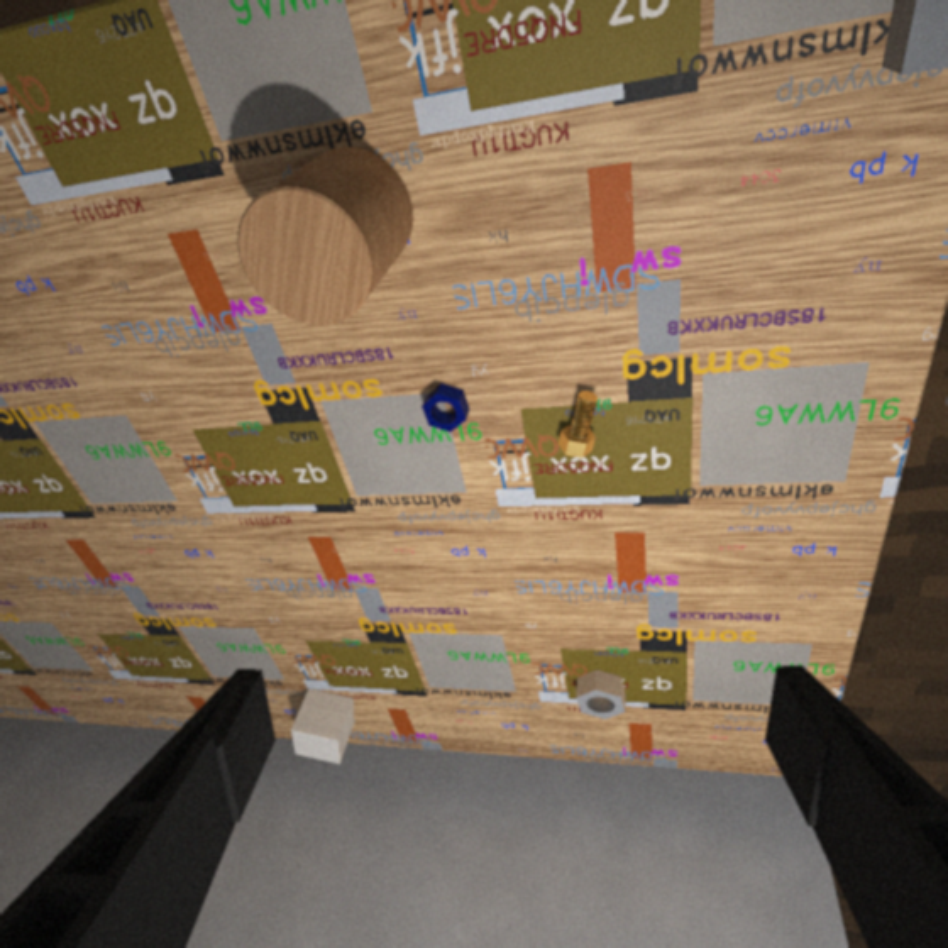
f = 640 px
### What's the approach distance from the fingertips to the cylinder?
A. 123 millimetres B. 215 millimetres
B. 215 millimetres

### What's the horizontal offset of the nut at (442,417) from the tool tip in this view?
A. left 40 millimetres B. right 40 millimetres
A. left 40 millimetres

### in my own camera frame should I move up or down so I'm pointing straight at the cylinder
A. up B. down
A. up

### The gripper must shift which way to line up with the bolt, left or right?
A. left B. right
B. right

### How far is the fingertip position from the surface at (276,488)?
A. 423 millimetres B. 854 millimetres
A. 423 millimetres

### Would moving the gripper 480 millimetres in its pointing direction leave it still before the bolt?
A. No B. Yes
A. No

